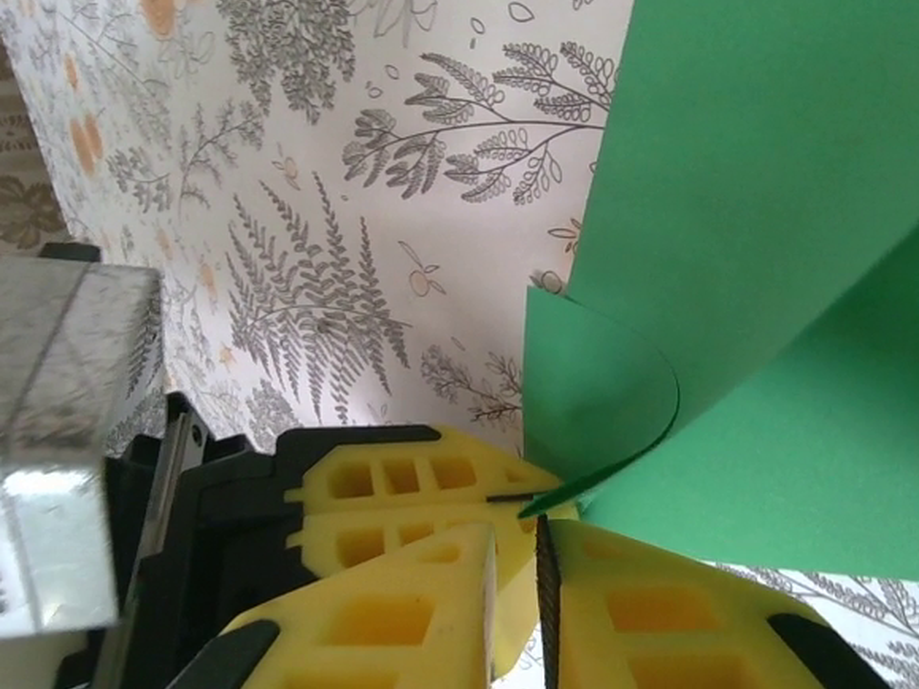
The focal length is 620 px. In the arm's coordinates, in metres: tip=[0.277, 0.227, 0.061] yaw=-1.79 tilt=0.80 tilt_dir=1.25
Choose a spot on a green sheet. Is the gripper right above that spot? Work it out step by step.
Green sheet: at (816, 88)
Going straight down, the gripper lands at: (681, 429)
Error right in the picture ≈ 0.018 m
Error up in the picture ≈ 0.063 m
Picture right, in the arm's axes = (cos(yaw), sin(yaw)) = (cos(-1.79), sin(-1.79)) = (-0.217, -0.976)
Picture up, in the arm's axes = (-sin(yaw), cos(yaw)) = (0.976, -0.217)
Move = error right × picture right + error up × picture up = 0.018 × (-0.217, -0.976) + 0.063 × (0.976, -0.217) = (0.058, -0.031) m
New position = tip + move = (0.277, 0.227) + (0.058, -0.031) = (0.335, 0.196) m
Distance to move = √(0.058² + (-0.031)²) = 0.066 m
Lined up (within 0.02 m)? 0.066 ≥ 0.02, so no
